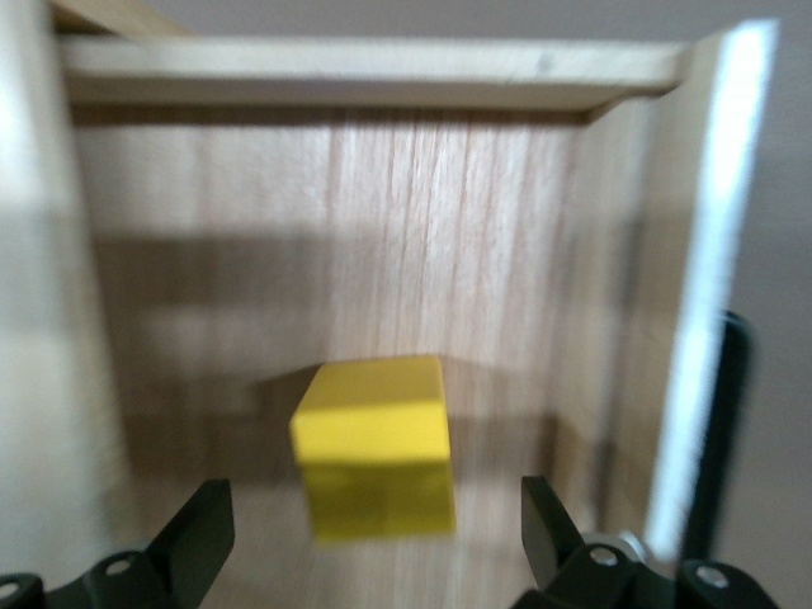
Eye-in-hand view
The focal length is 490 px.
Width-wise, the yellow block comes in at 4.7 cm.
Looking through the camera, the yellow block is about 14.5 cm away.
